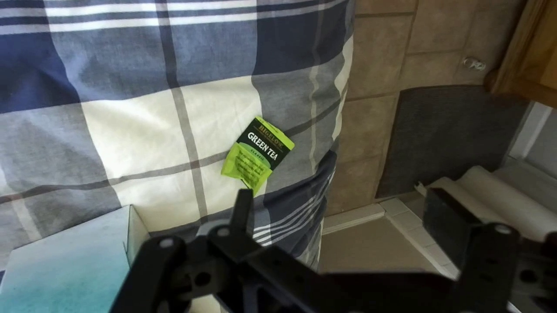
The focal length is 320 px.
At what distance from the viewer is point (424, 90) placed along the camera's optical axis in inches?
54.15

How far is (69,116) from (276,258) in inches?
9.86

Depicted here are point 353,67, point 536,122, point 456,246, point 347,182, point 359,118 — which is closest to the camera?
point 456,246

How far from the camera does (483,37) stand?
1.34m

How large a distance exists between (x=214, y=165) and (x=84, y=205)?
12.9 cm

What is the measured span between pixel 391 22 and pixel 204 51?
1.06 metres

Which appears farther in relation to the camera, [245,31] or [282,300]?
[245,31]

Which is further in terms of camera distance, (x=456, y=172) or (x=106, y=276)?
(x=456, y=172)

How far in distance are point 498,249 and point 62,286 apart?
28.8 cm

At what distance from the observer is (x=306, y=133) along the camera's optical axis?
0.39 m

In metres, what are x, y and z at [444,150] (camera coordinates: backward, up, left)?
(-1.635, 0.044, -0.840)

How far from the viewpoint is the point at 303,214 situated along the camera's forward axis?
1.495ft

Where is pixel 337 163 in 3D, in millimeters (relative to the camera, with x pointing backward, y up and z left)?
(-1411, -22, -250)

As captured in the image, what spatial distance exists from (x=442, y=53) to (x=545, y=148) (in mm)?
955

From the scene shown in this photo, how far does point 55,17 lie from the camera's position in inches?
8.95

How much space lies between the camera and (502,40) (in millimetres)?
1382

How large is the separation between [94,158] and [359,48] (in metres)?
1.05

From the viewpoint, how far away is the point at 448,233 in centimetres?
13.6

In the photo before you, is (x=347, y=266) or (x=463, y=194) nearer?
(x=347, y=266)

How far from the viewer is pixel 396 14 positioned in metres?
1.14

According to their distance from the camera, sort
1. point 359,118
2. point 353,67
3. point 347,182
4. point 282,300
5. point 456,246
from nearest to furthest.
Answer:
point 282,300, point 456,246, point 353,67, point 359,118, point 347,182

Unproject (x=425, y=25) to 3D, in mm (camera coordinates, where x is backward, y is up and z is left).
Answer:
(-1206, 505, -545)

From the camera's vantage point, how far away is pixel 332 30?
1.144ft
